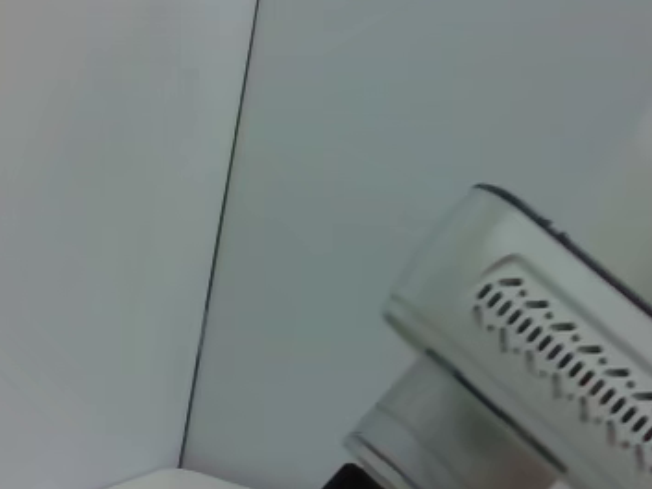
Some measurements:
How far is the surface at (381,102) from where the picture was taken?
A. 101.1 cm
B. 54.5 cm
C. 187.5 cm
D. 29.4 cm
A.
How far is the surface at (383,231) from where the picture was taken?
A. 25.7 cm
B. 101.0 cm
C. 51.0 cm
B.
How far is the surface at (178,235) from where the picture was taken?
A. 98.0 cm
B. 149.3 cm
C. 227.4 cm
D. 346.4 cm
A.
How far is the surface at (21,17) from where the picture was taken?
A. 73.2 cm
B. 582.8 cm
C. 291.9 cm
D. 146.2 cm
A.
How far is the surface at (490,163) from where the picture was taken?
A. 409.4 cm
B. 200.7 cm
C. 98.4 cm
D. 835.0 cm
C.
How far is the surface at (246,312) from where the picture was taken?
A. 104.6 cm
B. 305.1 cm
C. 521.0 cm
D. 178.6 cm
A.
